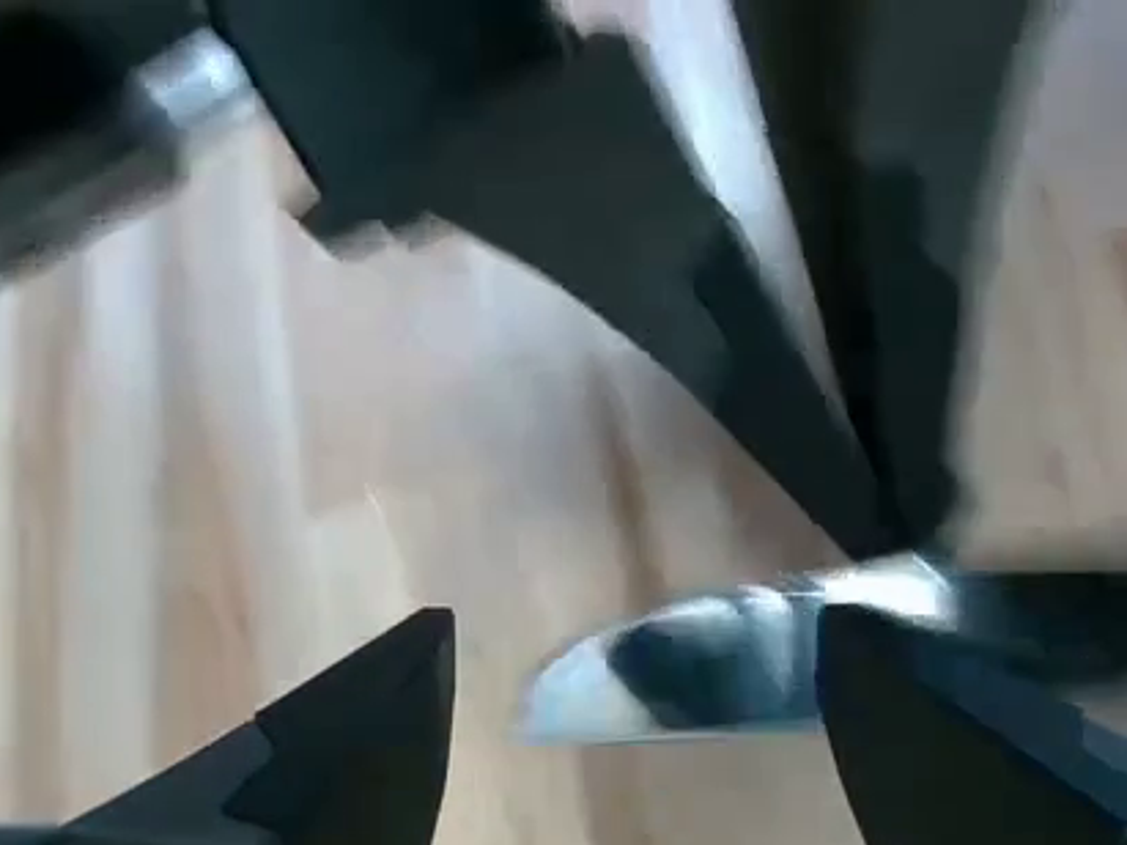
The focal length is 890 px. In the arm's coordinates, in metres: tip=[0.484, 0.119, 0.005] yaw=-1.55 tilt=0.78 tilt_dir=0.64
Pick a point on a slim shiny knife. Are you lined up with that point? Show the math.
Slim shiny knife: pixel (738, 659)
Where the gripper would land if lowered straight down: (694, 656)
Gap right in the picture ≈ 0.006 m
Gap up in the picture ≈ -0.001 m
Picture right, in the arm's axes = (cos(yaw), sin(yaw)) = (cos(-1.55), sin(-1.55)) = (0.021, -1.000)
Picture up, in the arm's axes = (-sin(yaw), cos(yaw)) = (1.000, 0.021)
Move = gap right · picture right + gap up · picture up = 0.006 · (0.021, -1.000) + (-0.001) · (1.000, 0.021) = (-0.001, -0.006) m
New position = tip + move = (0.484, 0.119) + (-0.001, -0.006) = (0.483, 0.113) m
Distance to move = √((-0.001)² + (-0.006)²) = 0.006 m
Lined up (within 0.02 m)? 0.006 < 0.02, so yes
